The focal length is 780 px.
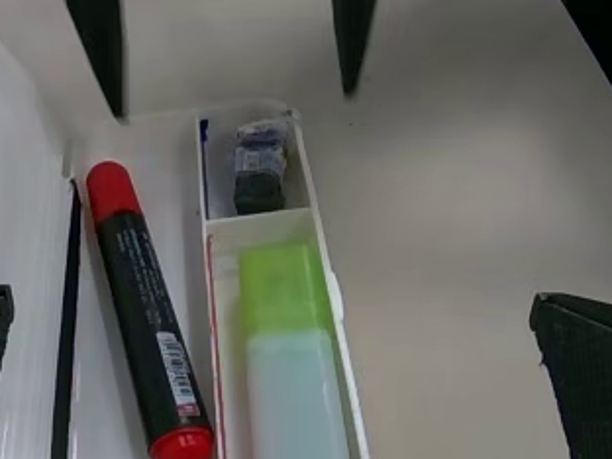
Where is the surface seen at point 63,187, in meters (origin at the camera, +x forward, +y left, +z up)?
(0.258, 0.082, 0.014)

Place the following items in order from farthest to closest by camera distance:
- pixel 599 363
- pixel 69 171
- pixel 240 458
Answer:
pixel 69 171 → pixel 240 458 → pixel 599 363

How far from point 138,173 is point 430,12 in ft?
0.46

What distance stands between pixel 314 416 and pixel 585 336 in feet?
0.37

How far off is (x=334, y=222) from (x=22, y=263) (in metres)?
0.10

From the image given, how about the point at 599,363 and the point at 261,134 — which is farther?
the point at 261,134

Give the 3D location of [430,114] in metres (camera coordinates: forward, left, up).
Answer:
(0.280, -0.043, 0.040)

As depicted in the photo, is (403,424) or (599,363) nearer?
(599,363)

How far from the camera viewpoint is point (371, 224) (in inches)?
9.78

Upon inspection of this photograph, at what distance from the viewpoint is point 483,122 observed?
277 millimetres

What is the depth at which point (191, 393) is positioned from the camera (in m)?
0.20

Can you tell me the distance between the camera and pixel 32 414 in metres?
0.20

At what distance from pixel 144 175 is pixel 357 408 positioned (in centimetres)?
11.9

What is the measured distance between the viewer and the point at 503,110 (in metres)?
0.28

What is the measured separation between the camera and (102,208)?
24.5 cm

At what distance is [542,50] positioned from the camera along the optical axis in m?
0.30

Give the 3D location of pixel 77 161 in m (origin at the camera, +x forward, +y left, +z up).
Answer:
(0.274, 0.082, 0.025)

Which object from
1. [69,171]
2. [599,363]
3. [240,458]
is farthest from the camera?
[69,171]

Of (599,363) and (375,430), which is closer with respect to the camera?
(599,363)

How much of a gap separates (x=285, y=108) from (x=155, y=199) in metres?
0.06

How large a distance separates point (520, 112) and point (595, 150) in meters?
0.03

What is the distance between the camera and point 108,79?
227 mm

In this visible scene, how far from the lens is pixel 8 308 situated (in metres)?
0.10
